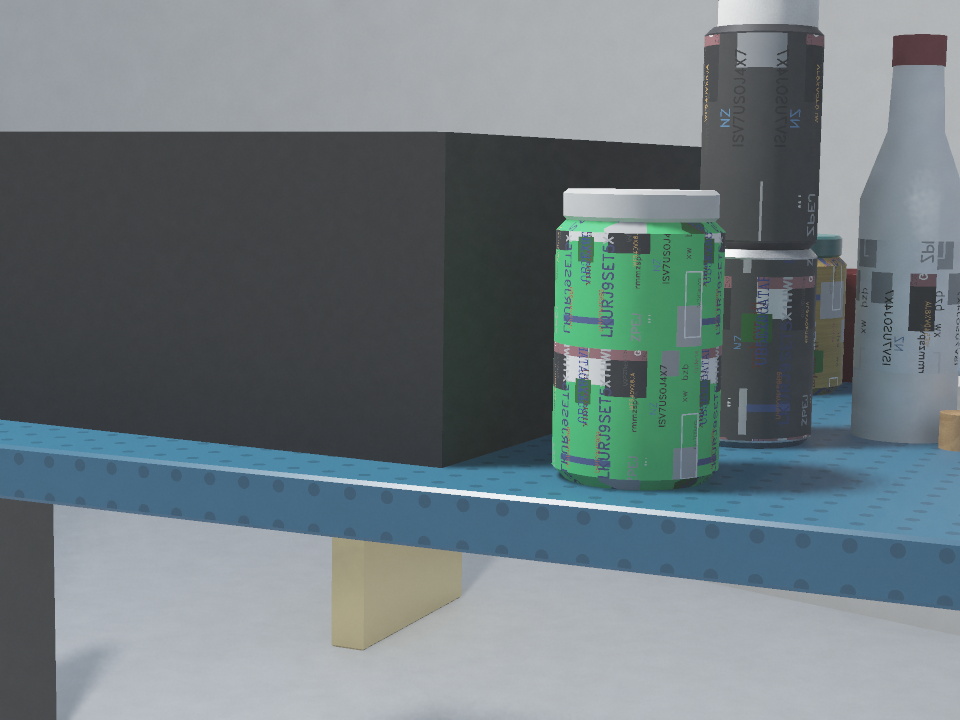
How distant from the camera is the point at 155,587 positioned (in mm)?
3665

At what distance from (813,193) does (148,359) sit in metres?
0.381

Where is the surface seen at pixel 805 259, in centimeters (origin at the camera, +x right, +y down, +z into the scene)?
(17.9, -5.5, 89.9)

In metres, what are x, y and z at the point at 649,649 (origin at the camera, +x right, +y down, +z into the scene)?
(0.336, 0.575, 3.239)

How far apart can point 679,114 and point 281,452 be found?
2.982 meters

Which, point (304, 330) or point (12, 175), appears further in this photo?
point (12, 175)

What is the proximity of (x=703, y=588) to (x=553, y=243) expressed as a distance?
9.487ft

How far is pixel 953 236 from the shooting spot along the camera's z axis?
92.3cm

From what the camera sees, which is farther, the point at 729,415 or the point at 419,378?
the point at 729,415

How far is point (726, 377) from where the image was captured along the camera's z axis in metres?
0.900

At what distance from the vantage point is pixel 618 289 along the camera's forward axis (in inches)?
30.16

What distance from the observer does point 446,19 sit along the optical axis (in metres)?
4.196

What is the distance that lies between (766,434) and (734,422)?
0.019 metres

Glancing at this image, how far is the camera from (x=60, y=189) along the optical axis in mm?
933

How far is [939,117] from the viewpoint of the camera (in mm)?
928

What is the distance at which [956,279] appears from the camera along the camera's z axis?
92.9cm

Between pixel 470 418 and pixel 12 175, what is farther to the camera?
pixel 12 175
